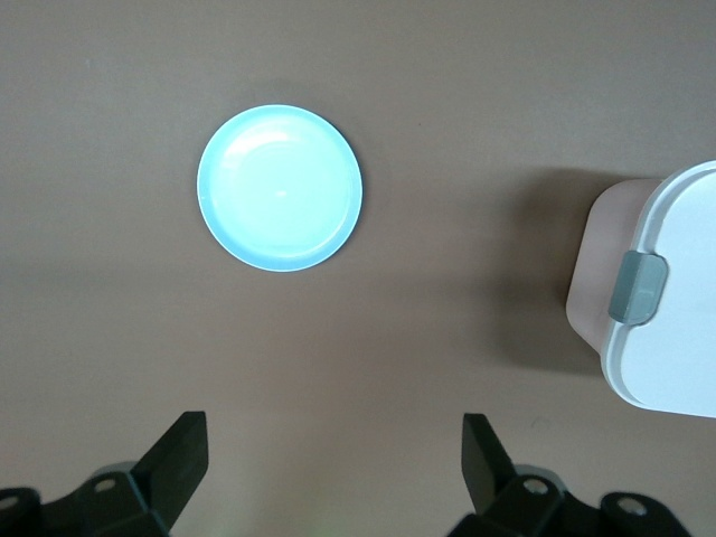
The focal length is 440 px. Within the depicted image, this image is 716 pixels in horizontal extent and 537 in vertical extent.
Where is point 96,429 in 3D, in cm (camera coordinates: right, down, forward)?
(-35.7, 21.0, 58.0)

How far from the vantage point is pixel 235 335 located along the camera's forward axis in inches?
21.64

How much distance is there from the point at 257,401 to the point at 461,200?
1.202 ft

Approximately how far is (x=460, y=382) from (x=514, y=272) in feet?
0.526

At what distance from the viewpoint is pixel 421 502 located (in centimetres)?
62.2

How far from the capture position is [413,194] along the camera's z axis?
50.9cm

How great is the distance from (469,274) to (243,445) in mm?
381

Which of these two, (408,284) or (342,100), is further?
(408,284)

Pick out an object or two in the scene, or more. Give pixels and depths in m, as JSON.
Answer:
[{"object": "blue plate", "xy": [281, 188], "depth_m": 0.499}, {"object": "grey clip", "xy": [638, 286], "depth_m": 0.377}]

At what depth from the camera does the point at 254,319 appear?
21.44 inches

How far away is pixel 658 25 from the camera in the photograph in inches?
18.42

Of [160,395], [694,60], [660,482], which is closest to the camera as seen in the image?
[694,60]

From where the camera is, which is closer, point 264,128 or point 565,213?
point 264,128

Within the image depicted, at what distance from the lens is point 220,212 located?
502 millimetres

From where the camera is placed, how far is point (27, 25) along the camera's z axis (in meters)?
0.456

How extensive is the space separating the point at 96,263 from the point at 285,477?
377mm

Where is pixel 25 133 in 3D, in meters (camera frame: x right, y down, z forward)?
(-0.378, -0.157, 0.483)

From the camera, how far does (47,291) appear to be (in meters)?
0.530
